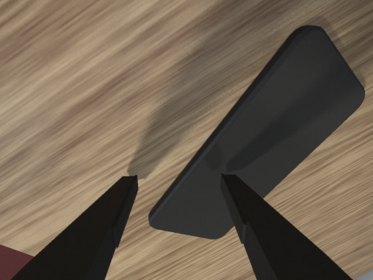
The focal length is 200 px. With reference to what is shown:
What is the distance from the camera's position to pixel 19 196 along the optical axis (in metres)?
0.110

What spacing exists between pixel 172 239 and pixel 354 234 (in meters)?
0.271

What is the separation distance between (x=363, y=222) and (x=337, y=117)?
0.225 metres

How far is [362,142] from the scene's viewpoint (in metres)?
0.162

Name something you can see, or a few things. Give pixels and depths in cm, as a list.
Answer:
- phone (264,133): 11.8 cm

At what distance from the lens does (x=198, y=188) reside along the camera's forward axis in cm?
13.0

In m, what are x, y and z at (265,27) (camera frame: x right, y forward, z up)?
(0.038, 0.093, 0.054)

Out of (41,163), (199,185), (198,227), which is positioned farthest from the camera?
(198,227)

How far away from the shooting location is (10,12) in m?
0.069

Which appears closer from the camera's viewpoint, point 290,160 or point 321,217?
point 290,160

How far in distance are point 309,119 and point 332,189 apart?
0.375ft

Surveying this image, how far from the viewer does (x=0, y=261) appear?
4.589 feet

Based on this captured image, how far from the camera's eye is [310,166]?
0.162 meters

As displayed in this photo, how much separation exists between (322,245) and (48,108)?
13.59 inches

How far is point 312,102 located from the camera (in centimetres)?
11.5

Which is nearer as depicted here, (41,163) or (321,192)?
(41,163)

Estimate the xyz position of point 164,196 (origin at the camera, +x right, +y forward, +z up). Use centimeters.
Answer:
(-1.5, 13.3, -3.8)

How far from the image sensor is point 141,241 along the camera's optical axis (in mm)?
161
